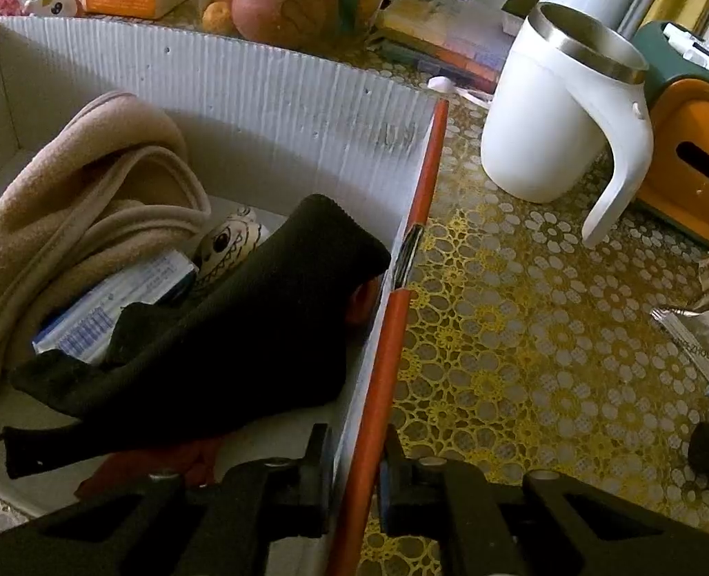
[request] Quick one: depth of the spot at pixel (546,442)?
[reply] 24.8 cm
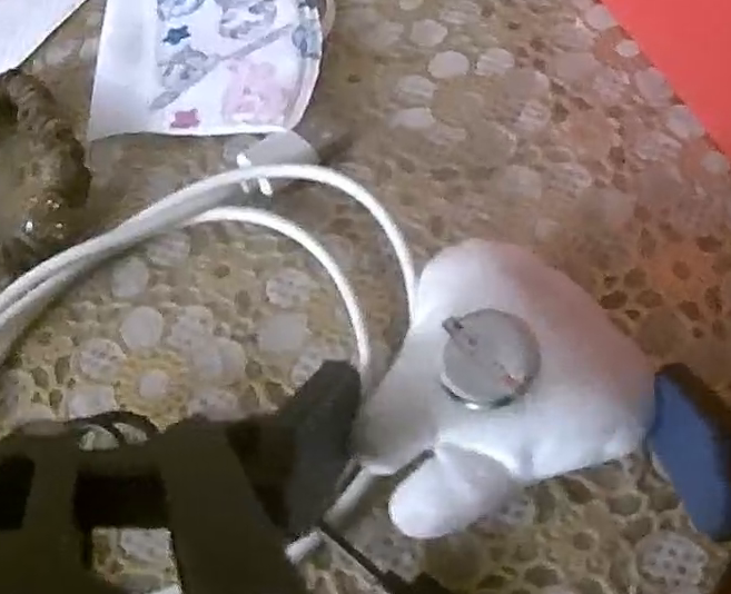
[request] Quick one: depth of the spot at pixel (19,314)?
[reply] 19.1 cm
